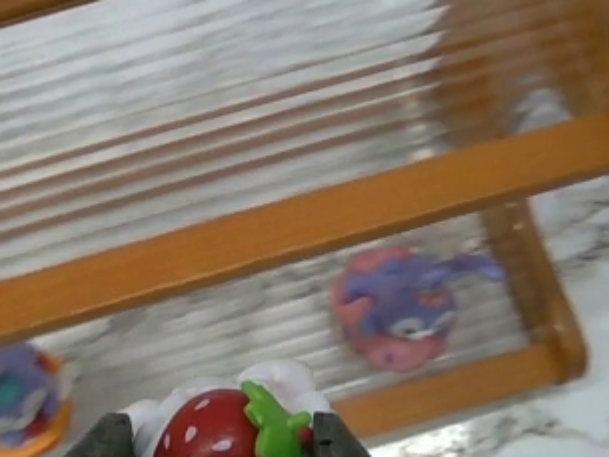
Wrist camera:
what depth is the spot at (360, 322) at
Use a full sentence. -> The range from the camera to the spot at (360, 322) is 36.0 cm.
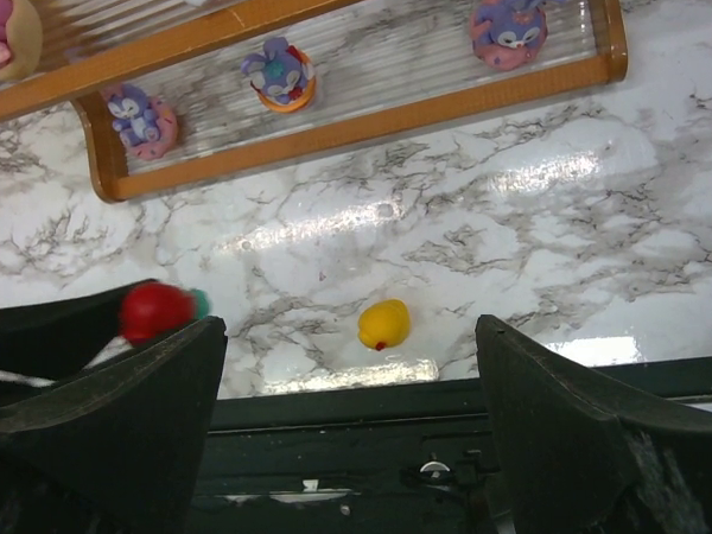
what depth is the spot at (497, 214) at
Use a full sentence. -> The range from the camera to the spot at (497, 214) is 39.4 cm.
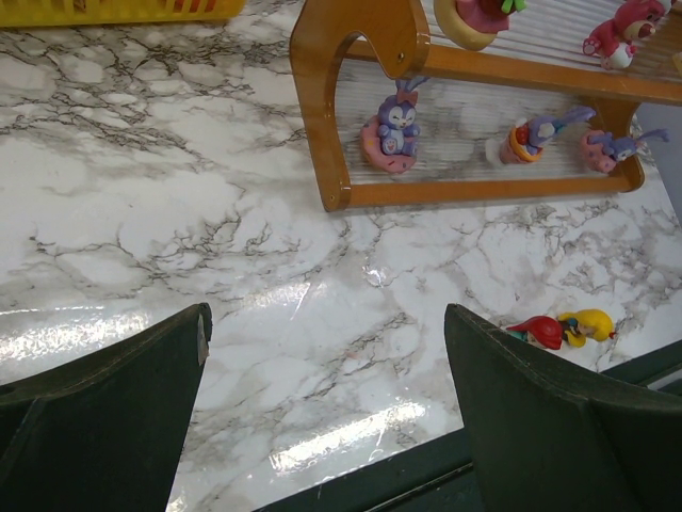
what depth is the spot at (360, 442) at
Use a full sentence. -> The range from the camera to the spot at (360, 442) is 35.0 cm.
